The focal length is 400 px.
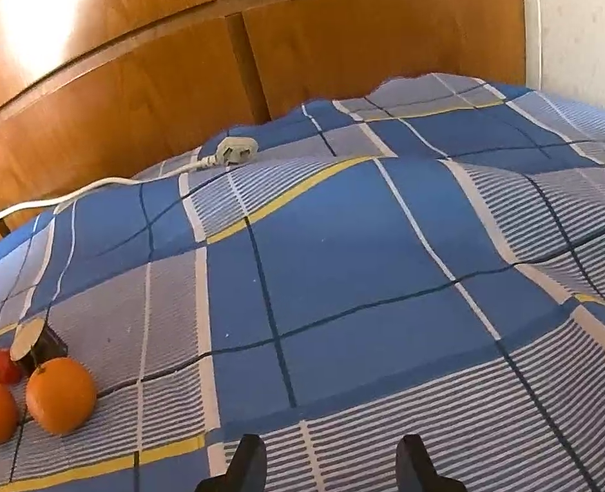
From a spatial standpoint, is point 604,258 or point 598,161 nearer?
point 604,258

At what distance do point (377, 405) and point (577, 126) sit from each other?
14.11 inches

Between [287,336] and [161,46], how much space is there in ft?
1.218

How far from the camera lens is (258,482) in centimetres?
9.0

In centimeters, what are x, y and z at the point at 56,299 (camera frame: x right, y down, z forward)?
(-19.5, 3.1, 26.9)

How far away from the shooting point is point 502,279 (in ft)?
0.596

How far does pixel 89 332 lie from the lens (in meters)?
0.226

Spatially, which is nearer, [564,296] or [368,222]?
[564,296]

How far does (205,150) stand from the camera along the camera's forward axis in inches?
16.61

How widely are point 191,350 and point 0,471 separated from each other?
14.3 centimetres

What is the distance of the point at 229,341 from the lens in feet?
0.621

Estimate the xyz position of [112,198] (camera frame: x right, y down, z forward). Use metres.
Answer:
(-0.171, -0.051, 0.331)

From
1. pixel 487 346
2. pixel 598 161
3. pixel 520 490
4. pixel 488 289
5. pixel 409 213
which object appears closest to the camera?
pixel 520 490

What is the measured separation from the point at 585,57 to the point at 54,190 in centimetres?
67.5

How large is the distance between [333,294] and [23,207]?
395mm

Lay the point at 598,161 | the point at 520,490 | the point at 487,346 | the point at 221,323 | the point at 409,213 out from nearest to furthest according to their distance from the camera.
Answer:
1. the point at 520,490
2. the point at 487,346
3. the point at 221,323
4. the point at 409,213
5. the point at 598,161

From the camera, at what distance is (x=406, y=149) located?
0.321 m

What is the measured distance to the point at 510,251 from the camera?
7.82 inches

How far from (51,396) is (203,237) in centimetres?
15.1

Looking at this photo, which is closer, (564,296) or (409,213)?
(564,296)

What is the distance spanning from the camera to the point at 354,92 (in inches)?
18.31

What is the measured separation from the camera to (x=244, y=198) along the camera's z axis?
274 mm

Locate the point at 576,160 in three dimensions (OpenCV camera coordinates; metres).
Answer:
(0.225, -0.086, 0.272)
